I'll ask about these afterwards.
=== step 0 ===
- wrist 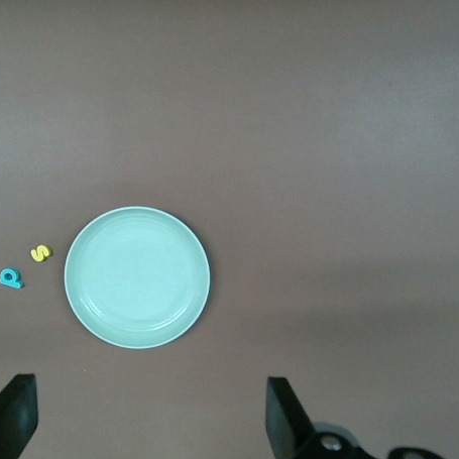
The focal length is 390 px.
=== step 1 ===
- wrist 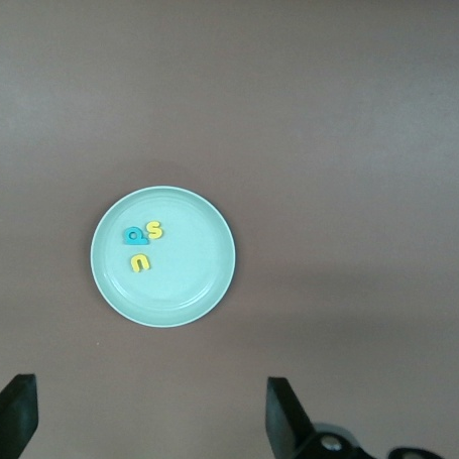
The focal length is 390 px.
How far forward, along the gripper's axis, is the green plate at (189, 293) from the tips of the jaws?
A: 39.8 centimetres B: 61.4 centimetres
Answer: A: 39.8 centimetres
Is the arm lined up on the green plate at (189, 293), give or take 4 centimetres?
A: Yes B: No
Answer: B: No
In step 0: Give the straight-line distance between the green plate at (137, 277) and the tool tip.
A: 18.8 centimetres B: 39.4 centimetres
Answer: B: 39.4 centimetres
